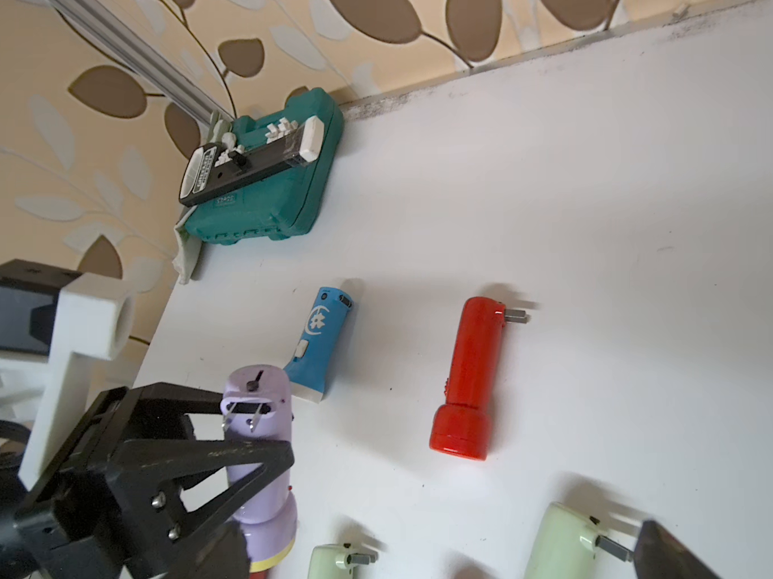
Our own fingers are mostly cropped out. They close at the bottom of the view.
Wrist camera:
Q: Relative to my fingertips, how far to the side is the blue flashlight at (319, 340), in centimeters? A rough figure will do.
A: About 13 centimeters to the left, I think.
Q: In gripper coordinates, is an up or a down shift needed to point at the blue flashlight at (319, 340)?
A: It's down.
